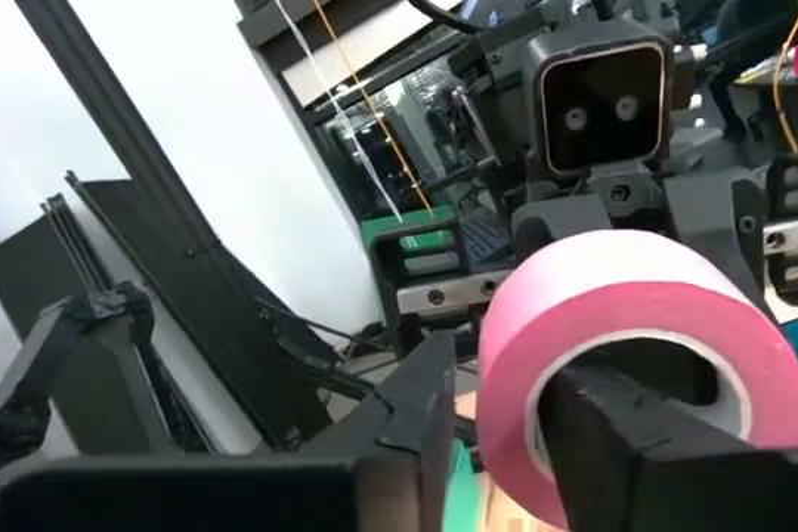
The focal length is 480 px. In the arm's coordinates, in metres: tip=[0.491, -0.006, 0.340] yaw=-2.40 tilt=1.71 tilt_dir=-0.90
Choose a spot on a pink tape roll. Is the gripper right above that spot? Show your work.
Pink tape roll: pixel (611, 287)
Going straight down, the gripper lands at: (499, 348)
Gap right in the image: about 0.023 m
Gap up in the image: about -0.024 m (measured parallel to the ground, though from here the point appears above the landing spot)
Image right, in the arm's axes = (cos(yaw), sin(yaw)) = (cos(-2.40), sin(-2.40)) = (-0.737, -0.675)
Image up, in the arm's axes = (-sin(yaw), cos(yaw)) = (0.675, -0.737)
Move = gap right * image right + gap up * image up = 0.023 * (-0.737, -0.675) + (-0.024) * (0.675, -0.737) = (-0.033, 0.002) m
New position = tip + move = (0.491, -0.006) + (-0.033, 0.002) = (0.458, -0.004) m
Distance to move = sqrt((-0.033)^2 + 0.002^2) = 0.033 m
Lined up (within 0.02 m)? 0.033 >= 0.02, so no
